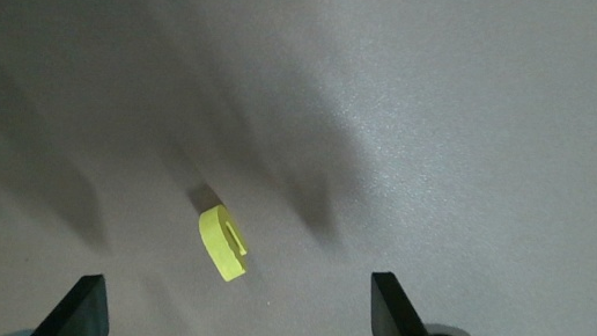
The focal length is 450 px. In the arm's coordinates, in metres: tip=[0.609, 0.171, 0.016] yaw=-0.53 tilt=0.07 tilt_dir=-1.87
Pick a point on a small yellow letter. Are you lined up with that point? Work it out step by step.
Small yellow letter: pixel (222, 243)
Spot straight below the gripper: (240, 279)
Offset right in the picture: about -0.006 m
Offset up in the picture: about 0.015 m
Picture right, in the arm's axes = (cos(yaw), sin(yaw)) = (cos(-0.53), sin(-0.53)) = (0.863, -0.506)
Picture up, in the arm's axes = (-sin(yaw), cos(yaw)) = (0.506, 0.863)
Move = offset right * picture right + offset up * picture up = -0.006 * (0.863, -0.506) + 0.015 * (0.506, 0.863) = (0.002, 0.016) m
Goal = tip + move = (0.609, 0.171) + (0.002, 0.016) = (0.611, 0.187) m
Length of the move = sqrt(0.002^2 + 0.016^2) = 0.016 m
Lined up (within 0.02 m)? 0.016 < 0.02, so yes
